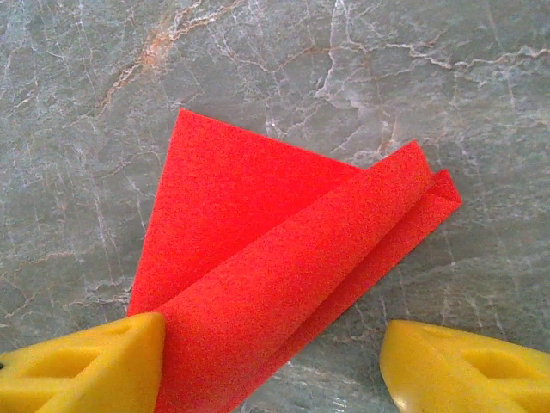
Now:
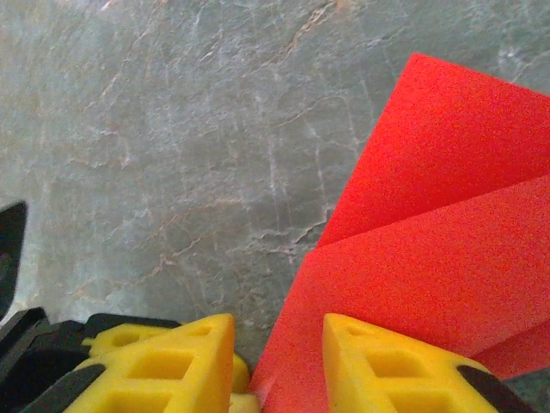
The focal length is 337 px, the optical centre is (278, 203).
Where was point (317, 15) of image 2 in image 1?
[126, 74]
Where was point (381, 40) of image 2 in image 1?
[181, 103]
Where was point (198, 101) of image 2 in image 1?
[18, 150]
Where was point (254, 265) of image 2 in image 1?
[93, 317]
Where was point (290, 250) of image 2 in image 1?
[125, 299]
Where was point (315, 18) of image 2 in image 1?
[125, 77]
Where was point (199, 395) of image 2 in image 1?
on the gripper
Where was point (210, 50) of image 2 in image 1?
[27, 97]
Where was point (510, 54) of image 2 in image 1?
[273, 124]
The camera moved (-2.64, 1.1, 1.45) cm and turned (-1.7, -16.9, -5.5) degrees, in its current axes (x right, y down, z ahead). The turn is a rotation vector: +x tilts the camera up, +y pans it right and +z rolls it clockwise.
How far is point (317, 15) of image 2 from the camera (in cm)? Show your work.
Match in image 1: (126, 74)
Lens distortion: small
Corrected for the turn = (126, 74) rotated by (1.7, 16.9, 5.5) degrees = (245, 64)
Shift in x = 245 - 317 = -72 px
Pixels from centre = 245 - 278 = -33 px
Depth = (focal length * move right - pixels from centre * move ahead) / shift = (337 * (-2.64) - (-33) * 1.45) / (-72) = (-889.68 - (-47.85)) / (-72) = -841.83 / (-72) = 11.7 cm
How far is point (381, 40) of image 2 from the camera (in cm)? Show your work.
Match in image 1: (181, 103)
Lens distortion: small
Corrected for the turn = (181, 103) rotated by (1.7, 16.9, 5.5) degrees = (293, 92)
Shift in x = 293 - 381 = -88 px
Pixels from centre = 293 - 278 = 15 px
Depth = (focal length * move right - pixels from centre * move ahead) / shift = (337 * (-2.64) - 15 * 1.45) / (-88) = (-889.68 - 21.75) / (-88) = -911.43 / (-88) = 10.4 cm
